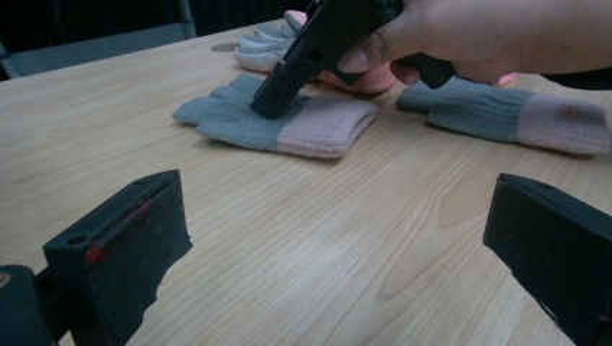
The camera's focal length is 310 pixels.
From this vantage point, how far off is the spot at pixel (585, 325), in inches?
2.5 in
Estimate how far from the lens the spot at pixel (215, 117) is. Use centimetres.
26.1 cm
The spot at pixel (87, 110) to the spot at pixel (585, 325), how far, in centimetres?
36.8 cm
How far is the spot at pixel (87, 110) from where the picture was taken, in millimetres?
300 mm
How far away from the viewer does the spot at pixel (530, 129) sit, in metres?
0.231 m
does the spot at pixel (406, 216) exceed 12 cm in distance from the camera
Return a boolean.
True
